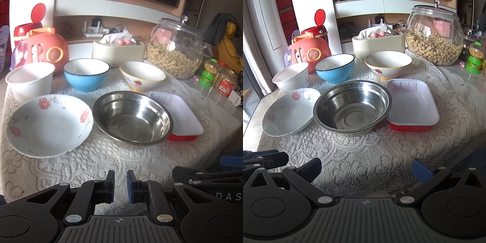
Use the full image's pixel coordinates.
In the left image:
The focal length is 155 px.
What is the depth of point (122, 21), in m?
1.690
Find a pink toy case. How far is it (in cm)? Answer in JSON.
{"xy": [44, 52], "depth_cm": 39.7}
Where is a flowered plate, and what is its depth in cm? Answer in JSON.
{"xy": [48, 125], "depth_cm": 32.2}
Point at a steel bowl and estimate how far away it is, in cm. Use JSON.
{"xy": [131, 117], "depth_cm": 37.9}
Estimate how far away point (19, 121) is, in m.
0.288
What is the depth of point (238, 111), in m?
0.573
